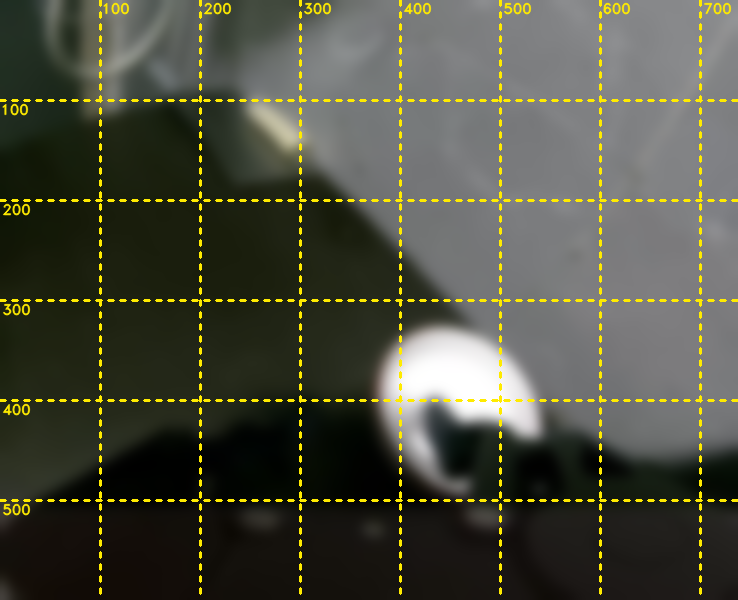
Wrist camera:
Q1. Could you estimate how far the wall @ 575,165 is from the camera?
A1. approximately 170 millimeters

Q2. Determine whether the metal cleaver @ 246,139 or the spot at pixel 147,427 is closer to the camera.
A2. the spot at pixel 147,427

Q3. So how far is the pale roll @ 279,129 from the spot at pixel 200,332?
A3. approximately 202 millimeters

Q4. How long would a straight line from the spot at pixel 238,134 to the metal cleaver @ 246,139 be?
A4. approximately 10 millimeters

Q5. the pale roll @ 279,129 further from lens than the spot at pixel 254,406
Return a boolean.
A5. true

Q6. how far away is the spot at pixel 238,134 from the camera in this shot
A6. approximately 308 millimeters

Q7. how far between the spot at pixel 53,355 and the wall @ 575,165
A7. approximately 291 millimeters

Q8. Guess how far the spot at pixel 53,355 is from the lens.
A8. approximately 151 millimeters

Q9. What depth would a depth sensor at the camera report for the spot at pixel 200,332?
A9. approximately 191 millimeters

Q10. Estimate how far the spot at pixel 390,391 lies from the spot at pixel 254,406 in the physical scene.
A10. approximately 67 millimeters

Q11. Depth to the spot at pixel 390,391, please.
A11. approximately 167 millimeters

